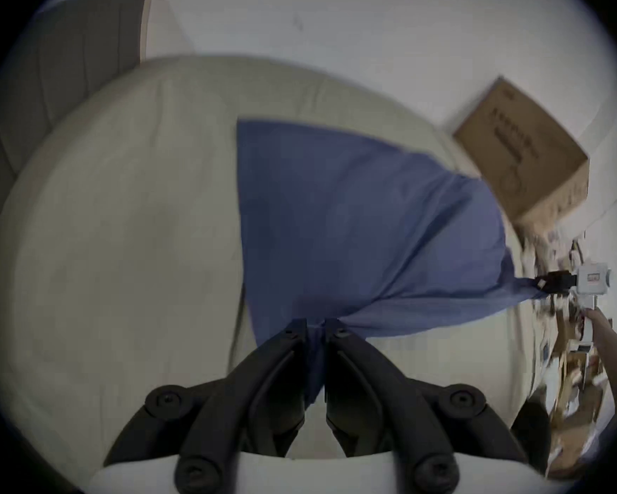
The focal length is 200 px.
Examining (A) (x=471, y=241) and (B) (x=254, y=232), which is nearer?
(B) (x=254, y=232)

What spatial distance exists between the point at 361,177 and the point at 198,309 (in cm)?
21.0

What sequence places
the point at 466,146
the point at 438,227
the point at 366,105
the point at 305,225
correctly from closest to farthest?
the point at 305,225 < the point at 438,227 < the point at 366,105 < the point at 466,146

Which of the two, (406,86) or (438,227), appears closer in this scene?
(438,227)

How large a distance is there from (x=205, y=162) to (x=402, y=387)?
22.4 centimetres

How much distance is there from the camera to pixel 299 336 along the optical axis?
0.281 feet

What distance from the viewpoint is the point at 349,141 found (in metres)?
0.25

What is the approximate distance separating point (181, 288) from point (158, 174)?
118 mm

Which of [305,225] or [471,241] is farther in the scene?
[471,241]

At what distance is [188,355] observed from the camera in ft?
0.34

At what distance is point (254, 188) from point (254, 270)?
79 mm

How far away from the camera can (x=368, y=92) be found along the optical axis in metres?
0.47

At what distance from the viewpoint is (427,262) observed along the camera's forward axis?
0.18 meters

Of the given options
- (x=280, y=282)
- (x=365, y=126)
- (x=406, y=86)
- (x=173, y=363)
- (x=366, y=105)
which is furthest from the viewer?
(x=406, y=86)

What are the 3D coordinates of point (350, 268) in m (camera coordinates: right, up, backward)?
(0.036, -0.019, -0.169)

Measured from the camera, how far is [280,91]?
295mm

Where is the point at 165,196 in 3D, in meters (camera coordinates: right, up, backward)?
(-0.127, 0.043, -0.145)

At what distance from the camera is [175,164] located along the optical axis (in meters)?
0.16

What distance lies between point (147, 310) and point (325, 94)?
0.47m

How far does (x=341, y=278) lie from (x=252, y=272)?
72 millimetres

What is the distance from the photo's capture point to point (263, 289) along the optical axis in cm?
14.4

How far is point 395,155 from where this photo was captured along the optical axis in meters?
0.27

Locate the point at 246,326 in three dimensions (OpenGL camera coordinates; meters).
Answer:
(-0.042, -0.055, -0.127)
